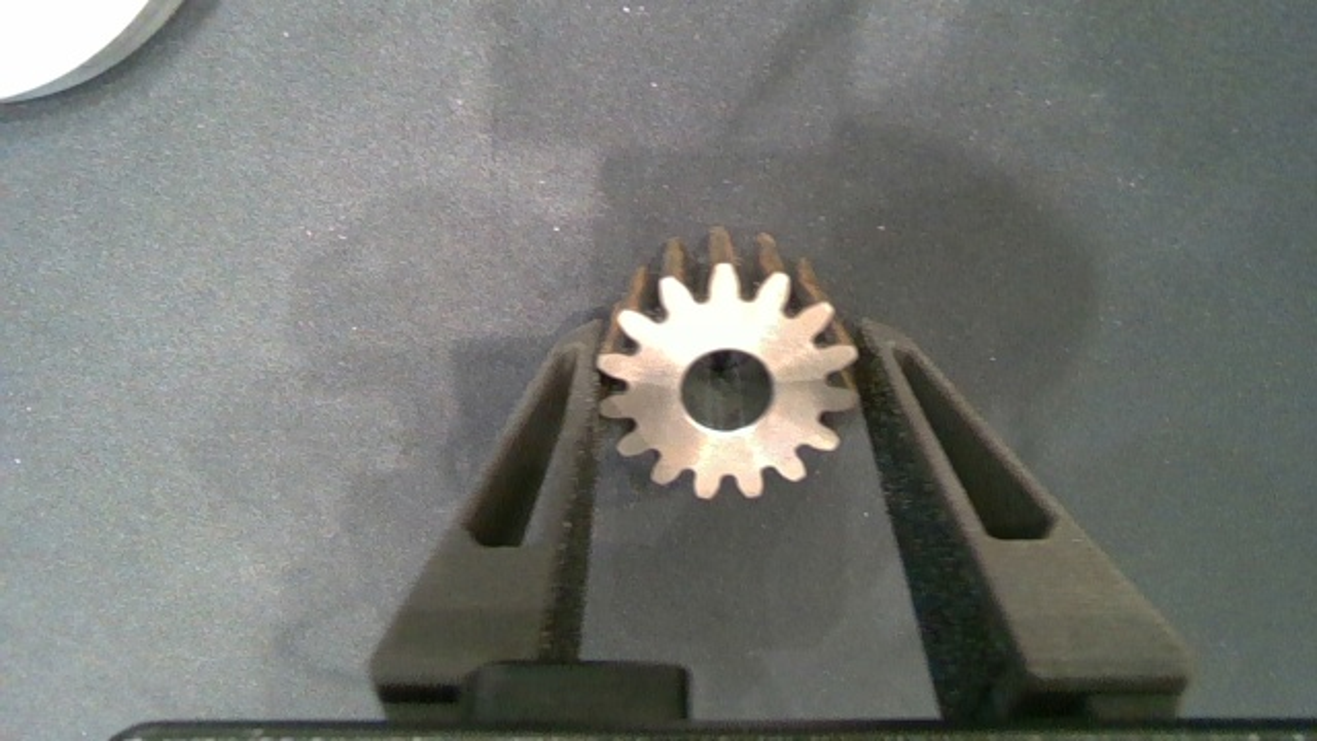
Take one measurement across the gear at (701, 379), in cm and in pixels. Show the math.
Physical span ≈ 3.3 cm
Opposite edges: (620, 379), (826, 379)
Span in the image = 826 - 620 = 206 px
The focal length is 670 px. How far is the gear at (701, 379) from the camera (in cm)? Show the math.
Distance = focal length * physical span / span in the image = 670 * 3.3 / 206 = 10.7 cm
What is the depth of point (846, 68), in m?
0.109
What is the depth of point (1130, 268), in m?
0.122
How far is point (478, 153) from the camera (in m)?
0.117
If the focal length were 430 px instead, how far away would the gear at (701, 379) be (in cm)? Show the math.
Distance = focal length * physical span / span in the image = 430 * 3.3 / 206 = 6.9 cm
